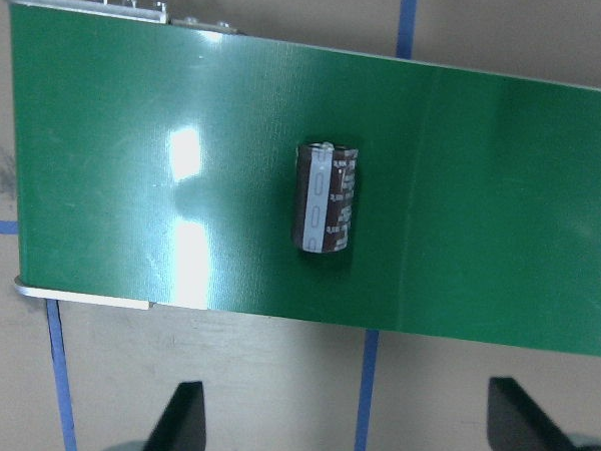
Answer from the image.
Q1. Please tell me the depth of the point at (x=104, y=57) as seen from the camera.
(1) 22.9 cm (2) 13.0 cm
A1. 1

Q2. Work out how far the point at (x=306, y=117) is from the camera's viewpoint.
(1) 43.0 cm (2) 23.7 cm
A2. 2

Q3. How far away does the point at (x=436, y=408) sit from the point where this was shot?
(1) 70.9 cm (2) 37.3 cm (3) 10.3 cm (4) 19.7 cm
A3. 2

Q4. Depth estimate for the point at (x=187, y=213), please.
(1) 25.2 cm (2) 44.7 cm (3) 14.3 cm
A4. 1

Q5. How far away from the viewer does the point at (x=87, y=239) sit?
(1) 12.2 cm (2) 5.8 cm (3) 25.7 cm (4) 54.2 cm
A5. 3

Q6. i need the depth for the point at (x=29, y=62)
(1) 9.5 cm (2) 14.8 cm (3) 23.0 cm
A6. 3

